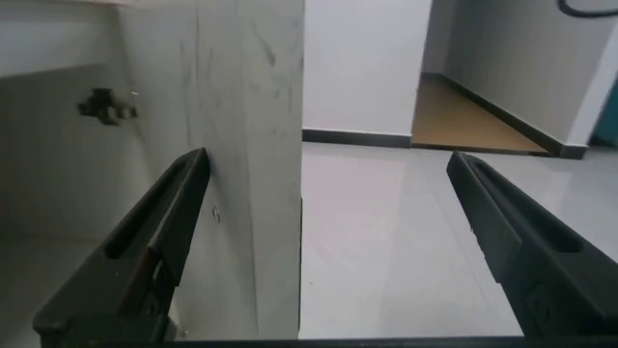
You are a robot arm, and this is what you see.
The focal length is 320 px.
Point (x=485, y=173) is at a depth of 105 millimeters.
